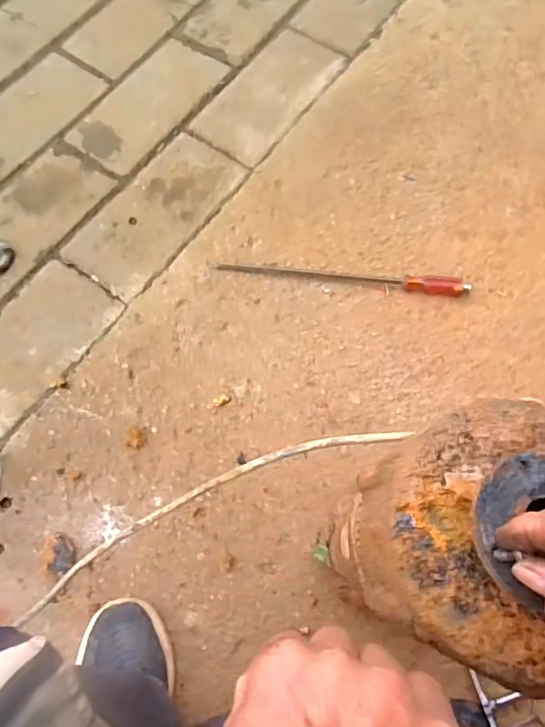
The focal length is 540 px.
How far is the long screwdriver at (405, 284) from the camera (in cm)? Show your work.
Edges: (218, 265), (472, 288)
Physical size across the line of sight ~ 35.6 cm
Apparent size = sqrt((472 - 218)**2 + (288 - 265)**2) = 255 px
Distance = focal length * physical size / apparent size = 540 * 35.6 / 255 = 75.4 cm
